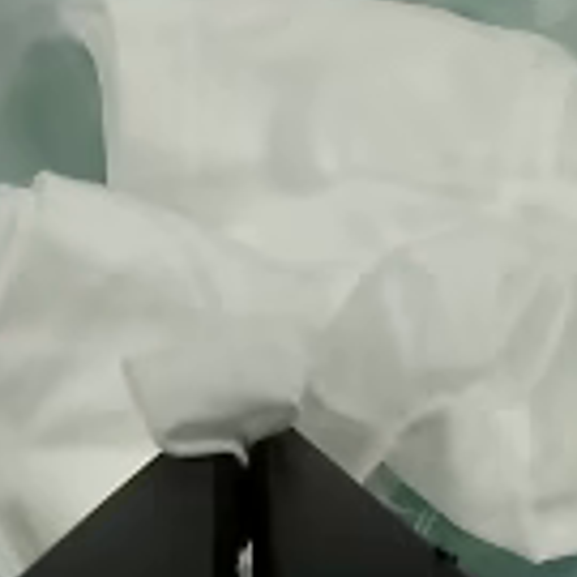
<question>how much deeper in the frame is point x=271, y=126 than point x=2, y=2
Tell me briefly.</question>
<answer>By about 48 mm.</answer>
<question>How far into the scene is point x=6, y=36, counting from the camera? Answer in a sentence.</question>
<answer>It's roughly 210 mm from the lens.</answer>
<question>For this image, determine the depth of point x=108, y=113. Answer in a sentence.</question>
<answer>That's 229 mm.</answer>
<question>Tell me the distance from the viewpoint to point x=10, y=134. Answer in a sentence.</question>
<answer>The camera is 214 mm from point x=10, y=134.</answer>
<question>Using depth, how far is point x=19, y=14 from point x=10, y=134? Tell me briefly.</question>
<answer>Looks like 25 mm.</answer>
